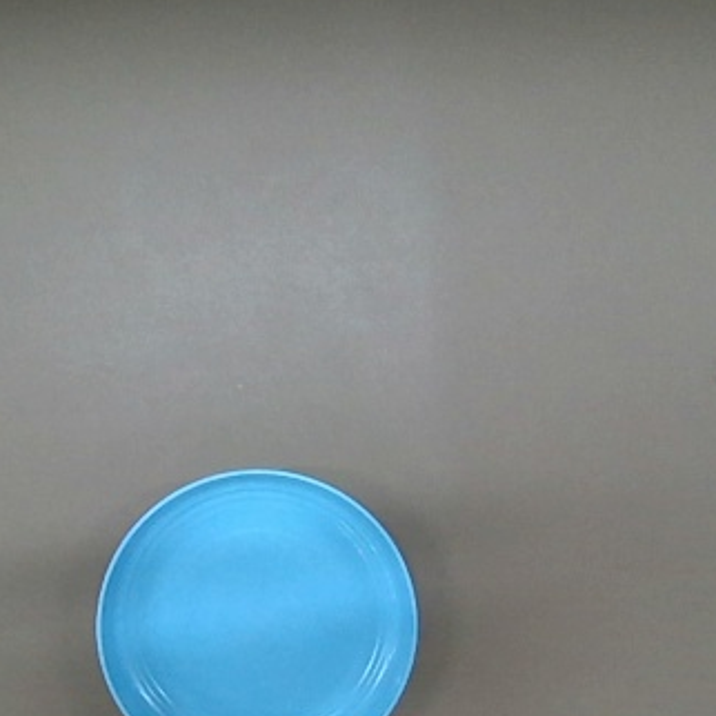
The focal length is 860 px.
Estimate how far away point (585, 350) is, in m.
0.547
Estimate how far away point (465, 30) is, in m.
0.525
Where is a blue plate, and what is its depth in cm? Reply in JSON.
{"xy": [254, 628], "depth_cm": 54.9}
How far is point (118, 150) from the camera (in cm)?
52.5
